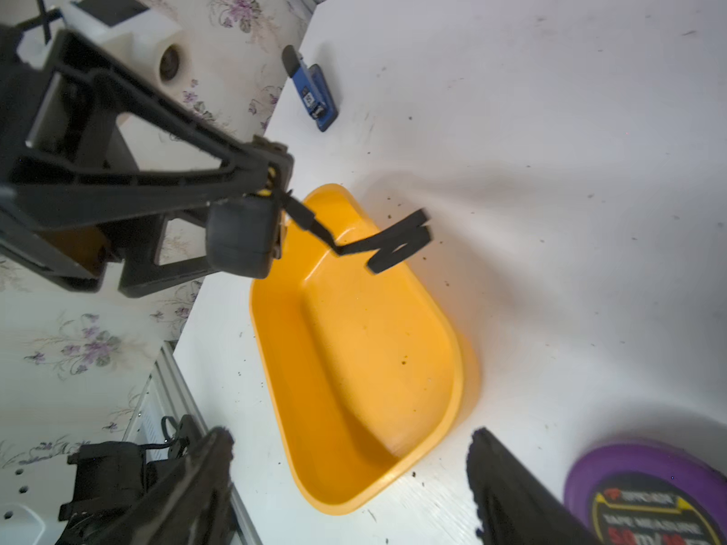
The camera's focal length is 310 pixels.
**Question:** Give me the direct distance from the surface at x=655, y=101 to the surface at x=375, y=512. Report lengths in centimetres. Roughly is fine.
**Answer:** They're about 34cm apart.

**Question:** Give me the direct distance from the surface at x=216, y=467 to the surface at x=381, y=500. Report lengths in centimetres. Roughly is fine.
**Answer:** They're about 21cm apart.

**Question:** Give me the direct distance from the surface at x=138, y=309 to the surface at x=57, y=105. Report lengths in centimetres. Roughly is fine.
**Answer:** They're about 59cm apart.

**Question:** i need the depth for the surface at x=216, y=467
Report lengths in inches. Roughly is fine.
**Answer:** I'd estimate 3in.

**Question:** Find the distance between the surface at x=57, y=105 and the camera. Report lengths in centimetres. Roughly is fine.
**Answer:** Around 9cm.

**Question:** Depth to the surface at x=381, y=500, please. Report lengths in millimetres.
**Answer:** Roughly 250mm from the viewpoint.

